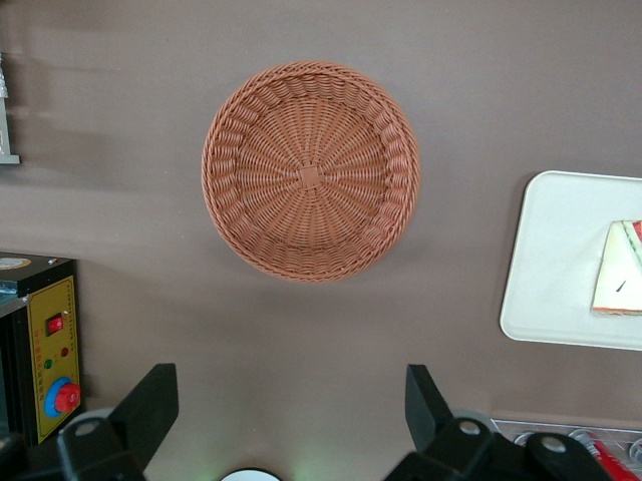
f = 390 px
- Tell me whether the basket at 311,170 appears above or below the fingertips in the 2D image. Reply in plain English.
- In the 2D image, the basket at 311,170 is above the fingertips.
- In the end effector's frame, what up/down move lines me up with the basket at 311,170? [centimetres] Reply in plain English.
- The up/down offset of the basket at 311,170 from the tool axis, in the tool frame, is 9 cm up.
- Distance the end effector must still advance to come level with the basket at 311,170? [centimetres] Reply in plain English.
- The basket at 311,170 lies ahead of the gripper tips, along the gripper axis, by 42 cm.
